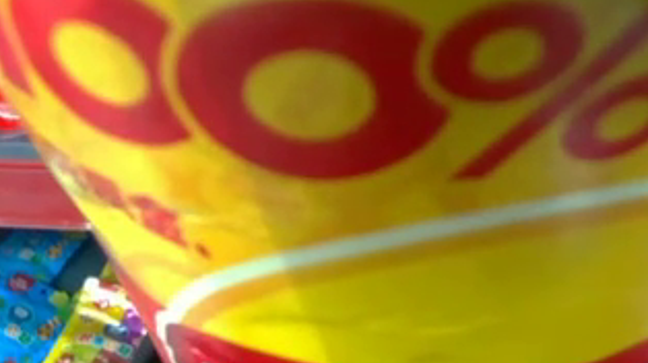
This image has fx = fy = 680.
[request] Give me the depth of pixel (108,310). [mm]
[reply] 751 mm
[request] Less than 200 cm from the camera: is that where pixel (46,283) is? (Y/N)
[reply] Y
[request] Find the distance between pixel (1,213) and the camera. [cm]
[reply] 36.9 cm
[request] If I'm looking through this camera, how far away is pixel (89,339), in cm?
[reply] 73.1 cm
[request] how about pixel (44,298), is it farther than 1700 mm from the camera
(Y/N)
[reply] N
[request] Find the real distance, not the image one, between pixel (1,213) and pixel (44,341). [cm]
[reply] 42.4 cm
